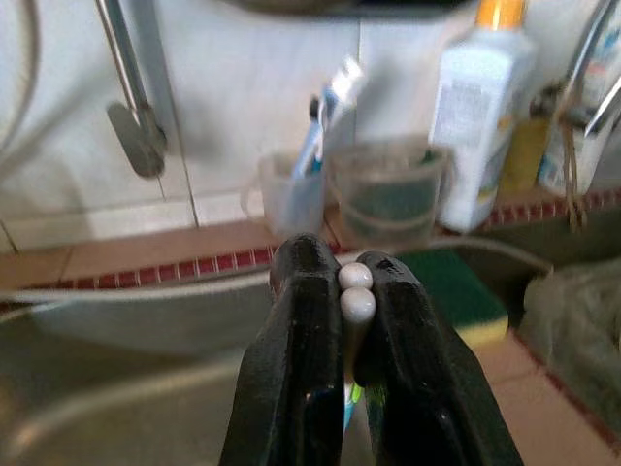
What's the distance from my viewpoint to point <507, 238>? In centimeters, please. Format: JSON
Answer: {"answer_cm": 48}
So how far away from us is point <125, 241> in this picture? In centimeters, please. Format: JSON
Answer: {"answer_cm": 43}
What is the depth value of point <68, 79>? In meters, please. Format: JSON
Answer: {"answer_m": 0.34}
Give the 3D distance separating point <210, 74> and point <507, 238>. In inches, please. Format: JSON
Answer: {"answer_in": 15}
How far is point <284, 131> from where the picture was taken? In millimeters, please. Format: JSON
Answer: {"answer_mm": 425}
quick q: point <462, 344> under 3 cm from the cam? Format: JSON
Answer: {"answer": false}
